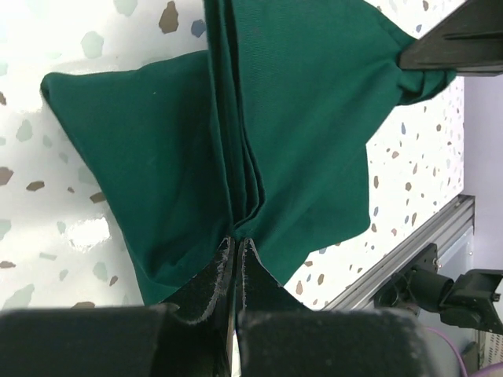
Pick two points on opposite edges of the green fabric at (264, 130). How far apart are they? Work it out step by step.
Real size ≈ 25.1 cm
Edge pixels: (110, 206), (396, 66)
Size in the image = sqrt((396 - 110)^2 + (206 - 66)^2) = 318 px
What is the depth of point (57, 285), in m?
0.221
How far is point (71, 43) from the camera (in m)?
0.206
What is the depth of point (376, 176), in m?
0.453
